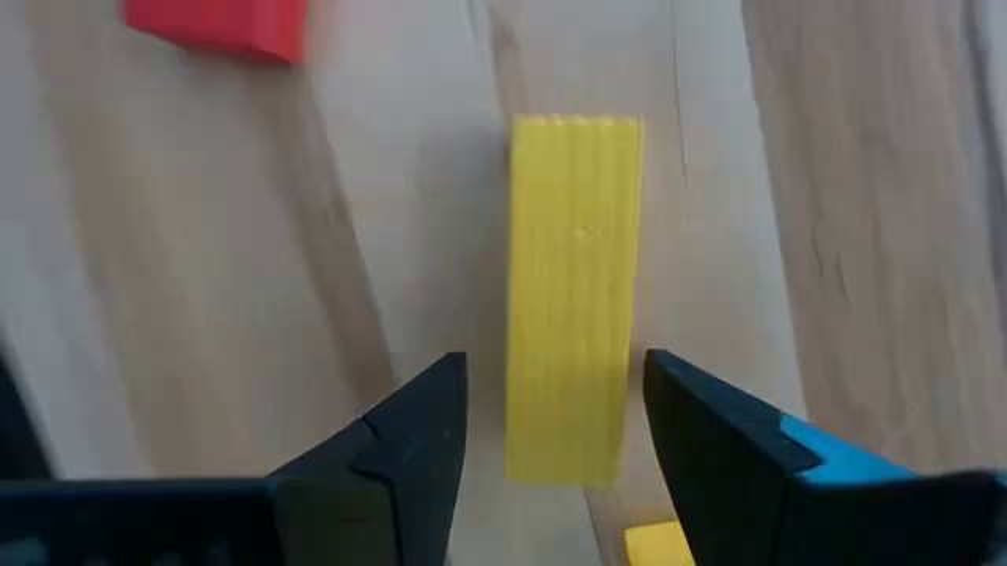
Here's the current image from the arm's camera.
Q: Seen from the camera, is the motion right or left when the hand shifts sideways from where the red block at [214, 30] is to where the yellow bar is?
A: right
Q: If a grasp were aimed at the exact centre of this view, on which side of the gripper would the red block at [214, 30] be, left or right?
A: left
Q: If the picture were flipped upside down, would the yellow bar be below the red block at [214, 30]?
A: no
